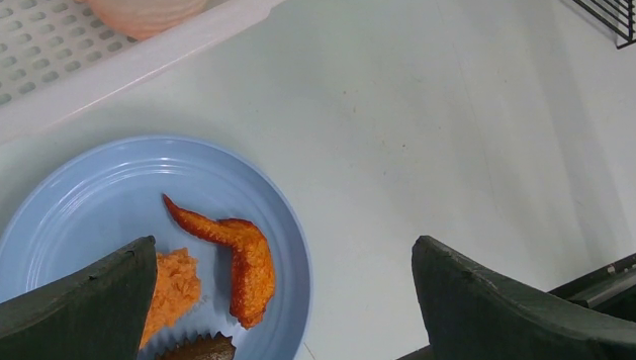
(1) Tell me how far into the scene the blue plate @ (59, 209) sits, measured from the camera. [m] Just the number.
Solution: 0.252
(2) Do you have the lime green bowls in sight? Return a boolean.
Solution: false
